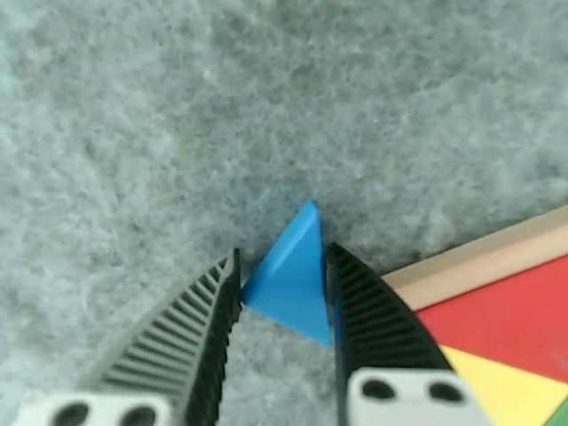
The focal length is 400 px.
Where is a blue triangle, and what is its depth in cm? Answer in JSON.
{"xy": [292, 280], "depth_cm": 10.9}
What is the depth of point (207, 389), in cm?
8.5
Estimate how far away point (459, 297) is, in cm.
11.2
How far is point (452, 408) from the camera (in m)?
0.069
